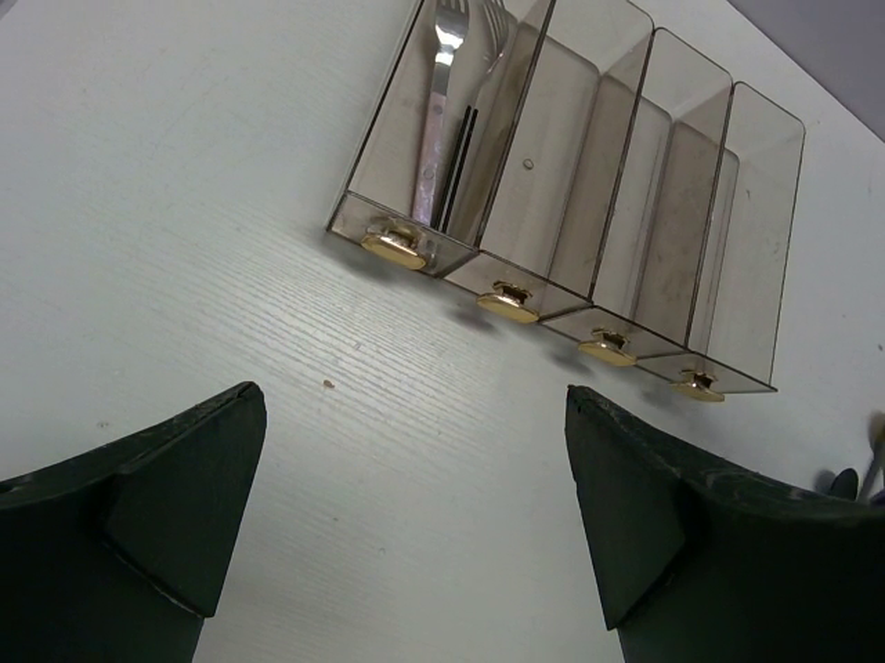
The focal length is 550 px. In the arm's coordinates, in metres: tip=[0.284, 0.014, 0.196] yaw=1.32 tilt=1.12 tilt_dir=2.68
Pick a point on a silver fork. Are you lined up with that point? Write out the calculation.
Silver fork: pixel (450, 40)
Spot straight below the gripper: (301, 421)
Error right in the image: about 0.082 m
Error up in the image: about 0.257 m
Image right, in the arm's axes = (cos(yaw), sin(yaw)) = (cos(1.32), sin(1.32)) = (0.248, 0.969)
Image up, in the arm's axes = (-sin(yaw), cos(yaw)) = (-0.969, 0.248)
Move = error right * image right + error up * image up = 0.082 * (0.248, 0.969) + 0.257 * (-0.969, 0.248) = (-0.229, 0.143) m
Goal = tip + move = (0.284, 0.014) + (-0.229, 0.143) = (0.055, 0.157) m
Length of the move = sqrt((-0.229)^2 + 0.143^2) = 0.270 m
Lined up (within 0.02 m)? 0.270 >= 0.02, so no
